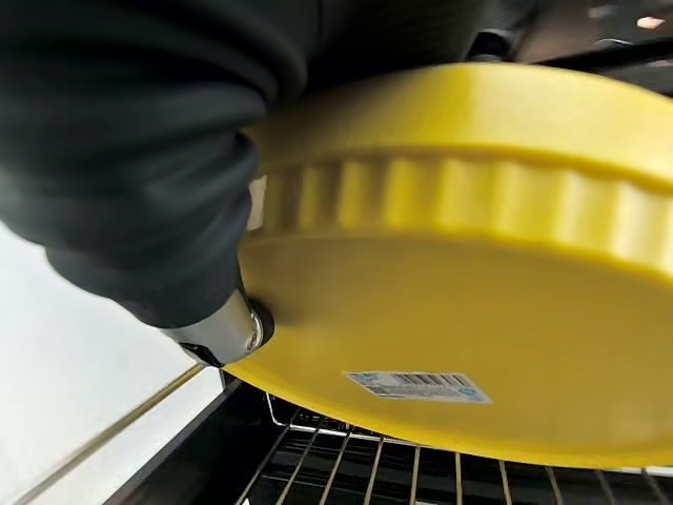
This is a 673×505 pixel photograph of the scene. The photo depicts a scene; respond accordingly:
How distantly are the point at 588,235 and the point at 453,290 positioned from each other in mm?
35

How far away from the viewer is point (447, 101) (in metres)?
0.06

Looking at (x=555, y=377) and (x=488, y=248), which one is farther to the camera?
(x=555, y=377)

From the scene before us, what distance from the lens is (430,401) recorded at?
0.15 meters

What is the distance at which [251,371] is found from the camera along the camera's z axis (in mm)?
169

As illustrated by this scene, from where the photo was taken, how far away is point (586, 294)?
0.247 feet

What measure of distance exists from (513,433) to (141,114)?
188 millimetres

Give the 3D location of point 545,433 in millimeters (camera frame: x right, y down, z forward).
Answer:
(99, 73, 147)

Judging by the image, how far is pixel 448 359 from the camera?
12.0 centimetres

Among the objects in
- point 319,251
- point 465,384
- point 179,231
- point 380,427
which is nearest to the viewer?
point 179,231

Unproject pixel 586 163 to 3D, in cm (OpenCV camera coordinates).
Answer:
(4.5, -1.8, 5.7)

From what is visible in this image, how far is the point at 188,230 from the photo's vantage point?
60mm

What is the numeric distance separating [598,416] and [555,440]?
0.03 metres

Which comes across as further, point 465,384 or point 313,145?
point 465,384

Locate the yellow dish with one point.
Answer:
[474,315]

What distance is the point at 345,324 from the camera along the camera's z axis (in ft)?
0.39

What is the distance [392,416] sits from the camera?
177 mm

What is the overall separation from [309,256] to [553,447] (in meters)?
0.15
